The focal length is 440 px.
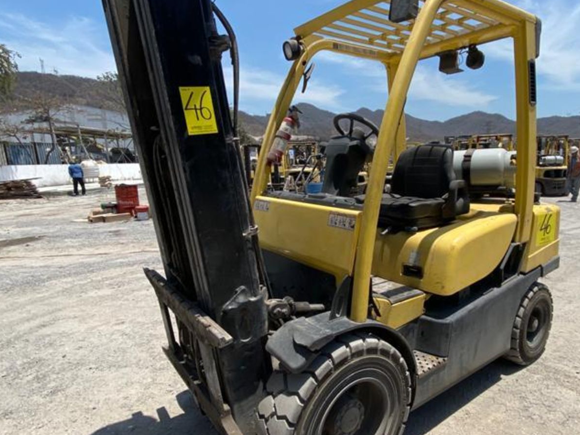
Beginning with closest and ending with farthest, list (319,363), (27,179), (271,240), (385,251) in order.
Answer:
(319,363), (385,251), (271,240), (27,179)

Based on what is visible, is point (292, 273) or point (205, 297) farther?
point (292, 273)

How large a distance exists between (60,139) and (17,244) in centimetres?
3627

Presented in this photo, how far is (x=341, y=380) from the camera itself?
2113 mm

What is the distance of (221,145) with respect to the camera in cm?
219

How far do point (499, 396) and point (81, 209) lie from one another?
1601 cm

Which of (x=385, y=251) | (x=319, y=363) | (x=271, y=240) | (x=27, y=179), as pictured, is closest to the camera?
(x=319, y=363)

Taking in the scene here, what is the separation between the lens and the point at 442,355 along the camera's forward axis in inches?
103

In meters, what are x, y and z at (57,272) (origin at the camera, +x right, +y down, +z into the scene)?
(-3.65, 0.89, 7.45)

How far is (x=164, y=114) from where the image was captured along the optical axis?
207 cm

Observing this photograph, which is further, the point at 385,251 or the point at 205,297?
the point at 385,251

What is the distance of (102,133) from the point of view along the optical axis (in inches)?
1599

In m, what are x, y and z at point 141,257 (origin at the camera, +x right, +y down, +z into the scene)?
(-2.60, 0.73, 8.17)

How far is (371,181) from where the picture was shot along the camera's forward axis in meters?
2.21

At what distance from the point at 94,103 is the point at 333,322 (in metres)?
76.3

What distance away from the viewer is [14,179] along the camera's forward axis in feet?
81.8

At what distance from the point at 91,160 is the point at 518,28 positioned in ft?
112

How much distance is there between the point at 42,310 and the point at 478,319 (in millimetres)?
5121

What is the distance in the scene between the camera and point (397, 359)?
2.27 meters

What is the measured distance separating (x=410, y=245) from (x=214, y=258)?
1.22 m

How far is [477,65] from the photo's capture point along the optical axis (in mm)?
3402

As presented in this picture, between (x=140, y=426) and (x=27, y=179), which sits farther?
(x=27, y=179)

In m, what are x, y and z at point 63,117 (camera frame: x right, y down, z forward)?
(-25.14, -11.22, 52.87)
